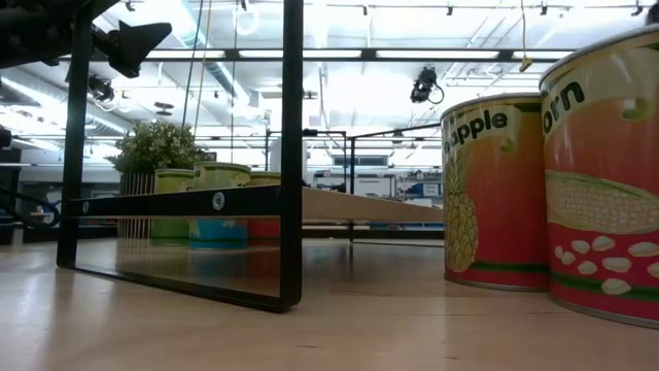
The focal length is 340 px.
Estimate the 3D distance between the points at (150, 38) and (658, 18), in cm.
48.4
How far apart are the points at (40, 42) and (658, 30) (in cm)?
54.7
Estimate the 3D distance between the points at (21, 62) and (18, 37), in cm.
4.3
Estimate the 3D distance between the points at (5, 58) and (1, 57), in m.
0.003
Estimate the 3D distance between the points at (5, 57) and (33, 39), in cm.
4.5
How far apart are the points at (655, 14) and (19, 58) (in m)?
0.581
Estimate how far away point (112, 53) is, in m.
0.436
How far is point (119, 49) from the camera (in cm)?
43.6
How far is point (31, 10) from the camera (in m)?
0.317
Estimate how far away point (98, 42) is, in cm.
41.0
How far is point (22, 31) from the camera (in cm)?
36.3
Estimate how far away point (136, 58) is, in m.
0.434
